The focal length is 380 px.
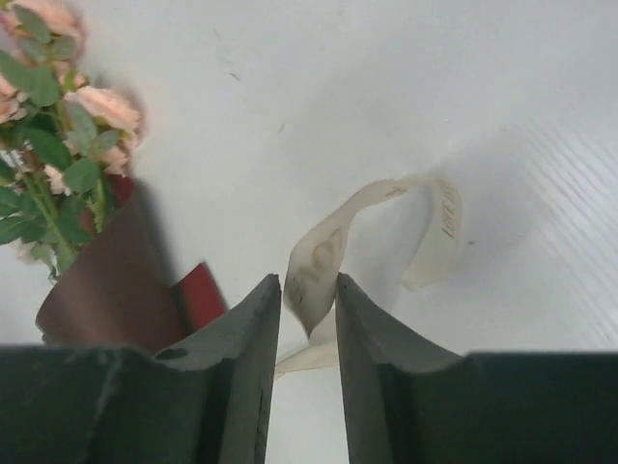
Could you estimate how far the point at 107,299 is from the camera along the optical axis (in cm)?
31.7

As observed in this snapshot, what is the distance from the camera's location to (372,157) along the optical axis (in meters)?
0.280

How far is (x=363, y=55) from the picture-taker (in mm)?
275

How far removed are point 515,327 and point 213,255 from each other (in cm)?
26.0

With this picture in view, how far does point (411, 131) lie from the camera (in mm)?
265

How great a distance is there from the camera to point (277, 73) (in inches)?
12.17

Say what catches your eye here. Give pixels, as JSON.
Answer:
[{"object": "roses", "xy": [58, 116]}]

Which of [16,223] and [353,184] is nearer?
[353,184]

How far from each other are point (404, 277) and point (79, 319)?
26.9 centimetres

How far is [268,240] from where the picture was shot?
331 mm

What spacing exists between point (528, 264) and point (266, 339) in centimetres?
20.5

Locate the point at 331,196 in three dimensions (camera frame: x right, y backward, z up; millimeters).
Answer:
(17, -299, 32)

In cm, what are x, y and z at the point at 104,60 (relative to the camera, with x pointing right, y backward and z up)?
(-22.2, -40.3, 19.1)

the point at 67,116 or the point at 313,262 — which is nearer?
the point at 313,262

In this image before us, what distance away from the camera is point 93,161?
1.173ft

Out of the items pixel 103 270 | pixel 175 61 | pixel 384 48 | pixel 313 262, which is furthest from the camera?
pixel 175 61

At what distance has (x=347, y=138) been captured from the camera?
11.31 inches

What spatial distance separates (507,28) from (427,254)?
6.00 inches
